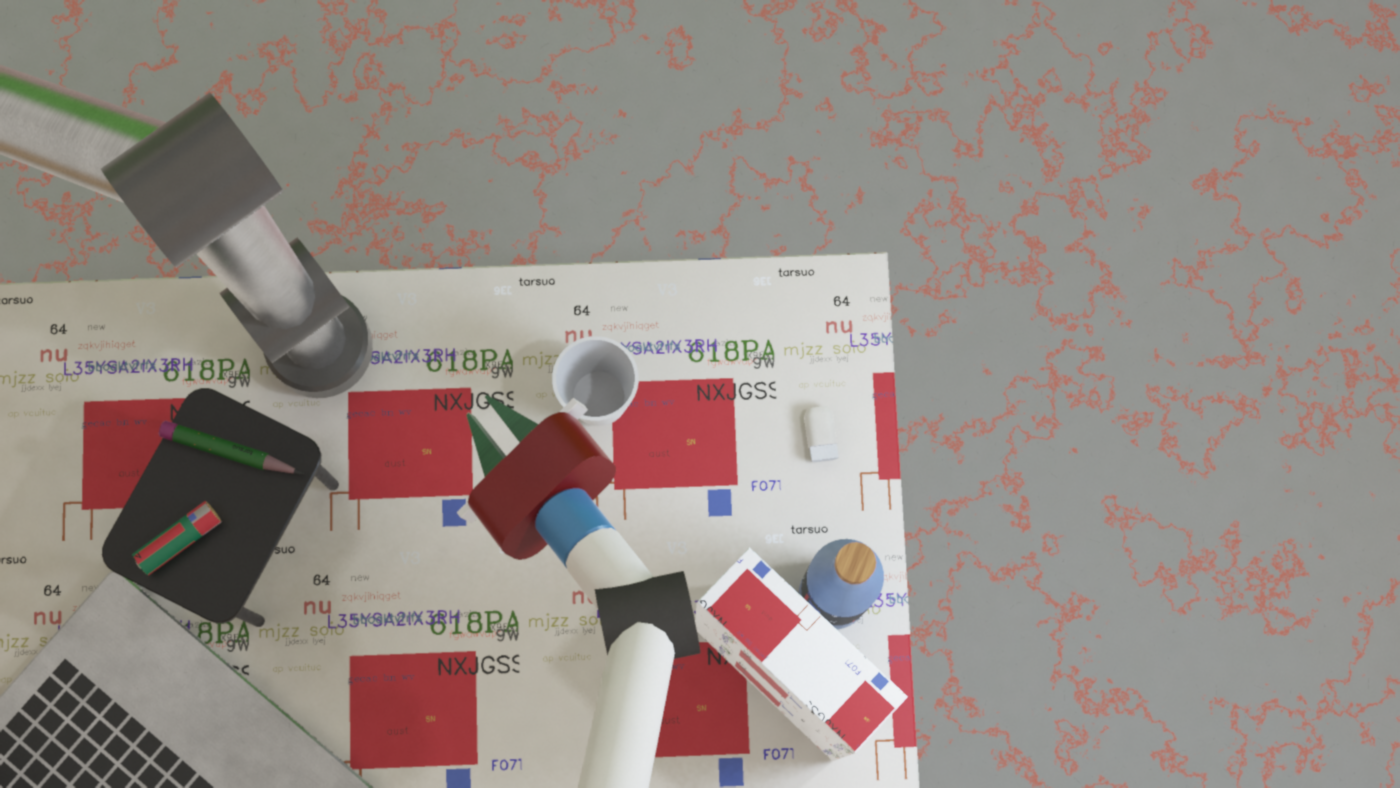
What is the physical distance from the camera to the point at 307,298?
157.7cm

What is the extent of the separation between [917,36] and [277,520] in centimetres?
127.3

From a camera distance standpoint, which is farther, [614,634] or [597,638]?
[597,638]

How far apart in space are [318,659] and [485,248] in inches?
35.28

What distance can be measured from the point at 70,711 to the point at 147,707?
6.4cm

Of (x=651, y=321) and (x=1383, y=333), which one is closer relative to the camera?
(x=651, y=321)

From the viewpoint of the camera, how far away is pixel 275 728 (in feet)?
5.686

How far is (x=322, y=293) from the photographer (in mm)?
1617

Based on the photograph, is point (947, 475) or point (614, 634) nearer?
point (614, 634)

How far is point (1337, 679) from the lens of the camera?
96.81 inches

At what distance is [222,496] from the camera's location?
5.406ft

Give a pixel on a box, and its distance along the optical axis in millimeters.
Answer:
(795, 657), 1537 millimeters

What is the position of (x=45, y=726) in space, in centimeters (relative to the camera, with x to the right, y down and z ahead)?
(-54.7, 27.8, 173.0)

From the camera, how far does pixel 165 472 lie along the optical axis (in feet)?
5.418

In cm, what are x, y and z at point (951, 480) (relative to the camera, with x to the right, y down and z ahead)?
(30.4, 10.5, 250.2)

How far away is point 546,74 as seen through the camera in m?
2.600

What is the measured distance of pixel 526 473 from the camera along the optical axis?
146.3cm

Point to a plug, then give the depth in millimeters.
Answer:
[821, 434], 1782 millimeters

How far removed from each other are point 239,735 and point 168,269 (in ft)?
3.155
